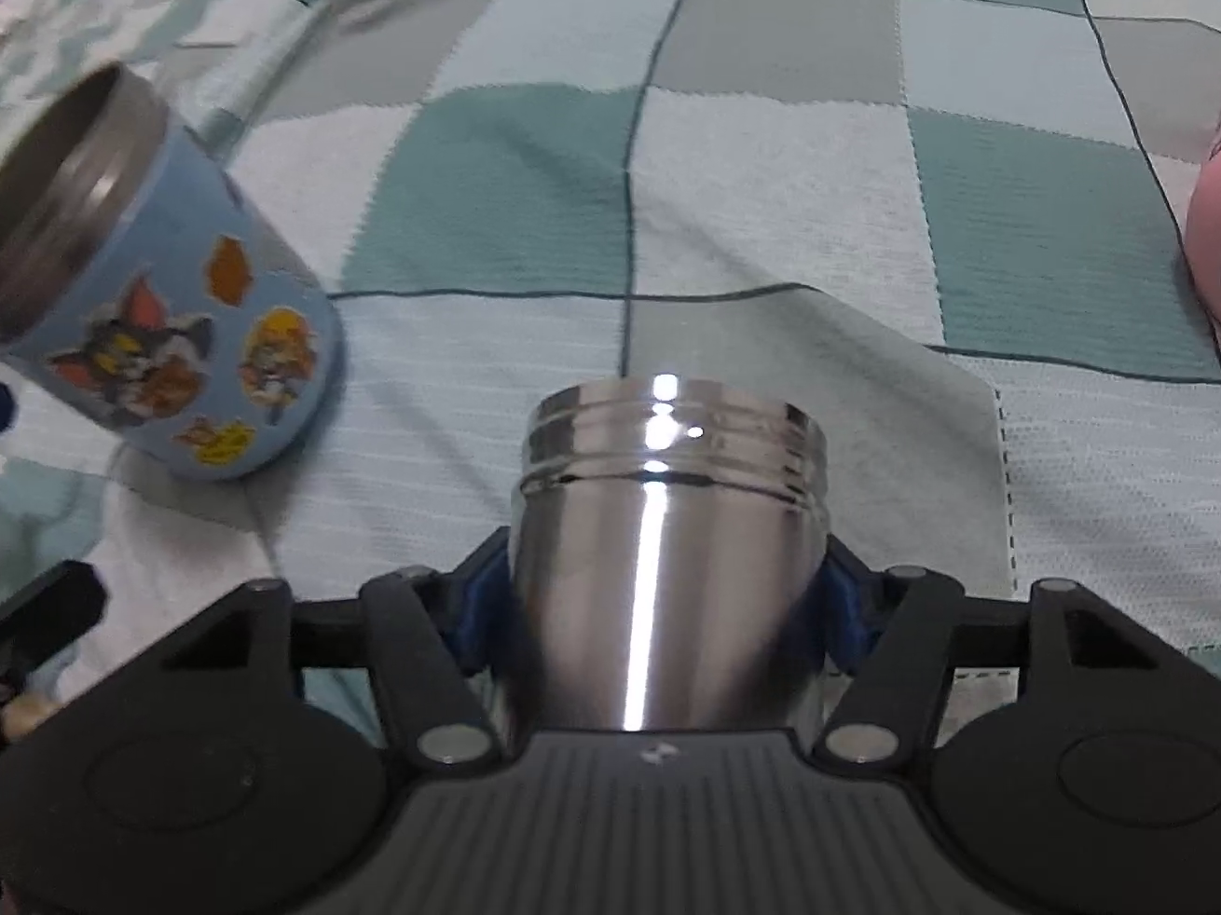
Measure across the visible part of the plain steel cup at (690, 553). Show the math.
Real size ≈ 5.2 cm
Edges: (510, 553), (825, 553)
Apparent size = 825 − 510 = 315 px
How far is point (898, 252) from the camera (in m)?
0.20
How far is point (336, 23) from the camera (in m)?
0.31
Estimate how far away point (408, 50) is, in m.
0.29
